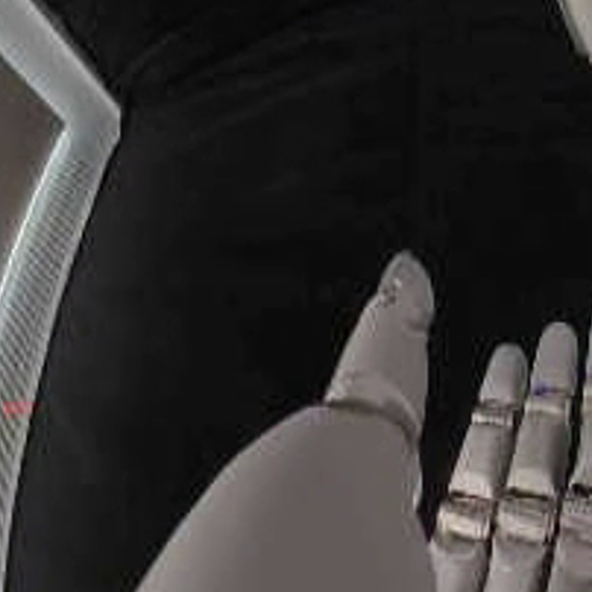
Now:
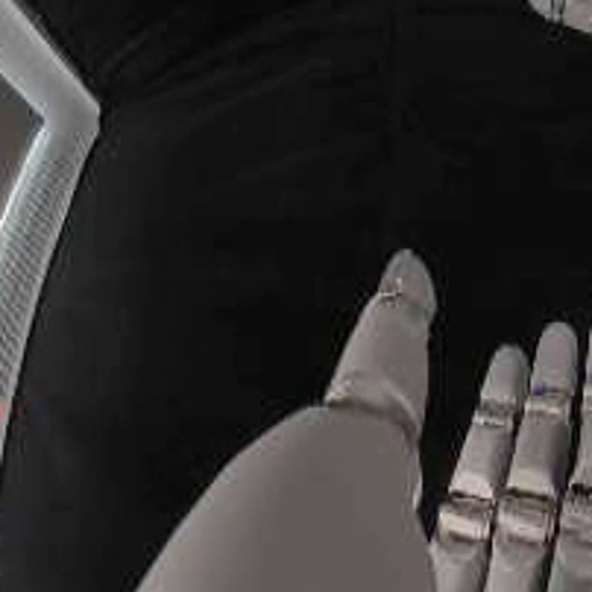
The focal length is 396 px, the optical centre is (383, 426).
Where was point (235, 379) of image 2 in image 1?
[257, 389]
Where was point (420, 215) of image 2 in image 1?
[441, 229]
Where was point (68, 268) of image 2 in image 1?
[89, 270]
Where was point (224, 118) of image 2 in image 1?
[245, 126]
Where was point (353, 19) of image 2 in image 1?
[374, 29]
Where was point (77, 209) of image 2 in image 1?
[98, 212]
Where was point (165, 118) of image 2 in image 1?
[186, 124]
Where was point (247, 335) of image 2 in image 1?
[269, 346]
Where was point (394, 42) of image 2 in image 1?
[415, 54]
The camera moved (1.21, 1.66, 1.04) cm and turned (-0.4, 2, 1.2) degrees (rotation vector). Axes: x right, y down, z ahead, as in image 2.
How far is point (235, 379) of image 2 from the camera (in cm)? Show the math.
Same point in image 1: (257, 389)
Lens distortion: too large to triangulate
Estimated depth ≈ 80.6 cm
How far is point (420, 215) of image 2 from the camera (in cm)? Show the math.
Same point in image 1: (441, 229)
Lens distortion: too large to triangulate
Estimated depth ≈ 78.2 cm
